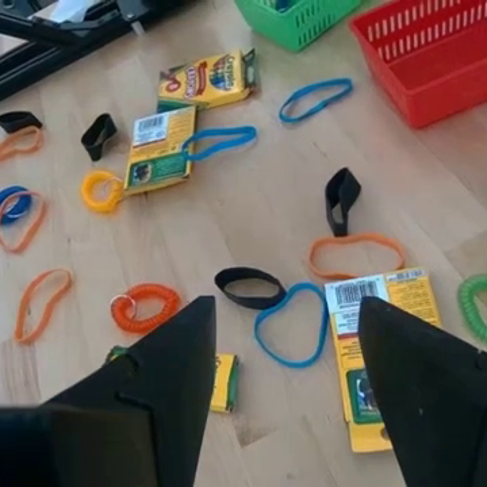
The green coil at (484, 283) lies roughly 23.7 centimeters from the fingertips.
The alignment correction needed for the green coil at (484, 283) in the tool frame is 14.6 centimeters right and 7.5 centimeters down.
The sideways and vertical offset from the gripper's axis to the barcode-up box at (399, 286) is 9.0 centimeters right and 7.9 centimeters down.
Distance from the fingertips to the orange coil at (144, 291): 28.0 centimeters.
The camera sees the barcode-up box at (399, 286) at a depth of 30.3 centimeters.
